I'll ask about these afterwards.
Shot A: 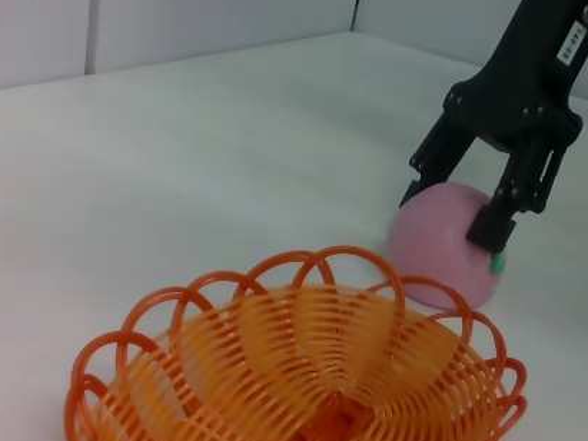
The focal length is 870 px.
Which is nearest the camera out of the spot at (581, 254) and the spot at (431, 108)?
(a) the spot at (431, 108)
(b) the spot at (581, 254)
(b) the spot at (581, 254)
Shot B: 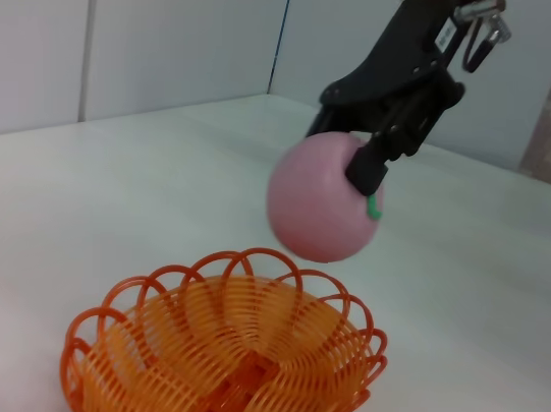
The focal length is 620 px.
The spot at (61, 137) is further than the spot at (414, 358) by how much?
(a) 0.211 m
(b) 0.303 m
(a) 0.211 m
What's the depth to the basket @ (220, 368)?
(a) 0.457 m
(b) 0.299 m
(b) 0.299 m
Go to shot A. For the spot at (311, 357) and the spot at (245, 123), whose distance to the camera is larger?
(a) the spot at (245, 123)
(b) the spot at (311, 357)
(a) the spot at (245, 123)
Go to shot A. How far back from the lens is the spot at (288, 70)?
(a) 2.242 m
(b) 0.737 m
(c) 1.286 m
(b) 0.737 m
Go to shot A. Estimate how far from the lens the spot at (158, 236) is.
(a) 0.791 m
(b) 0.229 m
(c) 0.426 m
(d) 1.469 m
(c) 0.426 m
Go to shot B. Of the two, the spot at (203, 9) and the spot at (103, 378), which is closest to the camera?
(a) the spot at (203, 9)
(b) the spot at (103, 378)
(b) the spot at (103, 378)
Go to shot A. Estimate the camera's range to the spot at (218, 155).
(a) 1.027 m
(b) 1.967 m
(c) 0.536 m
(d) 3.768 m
(c) 0.536 m
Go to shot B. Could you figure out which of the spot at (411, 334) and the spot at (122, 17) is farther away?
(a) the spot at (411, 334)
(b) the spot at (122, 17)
(b) the spot at (122, 17)
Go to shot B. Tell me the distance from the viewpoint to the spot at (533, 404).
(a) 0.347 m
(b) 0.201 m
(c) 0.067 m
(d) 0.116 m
(a) 0.347 m
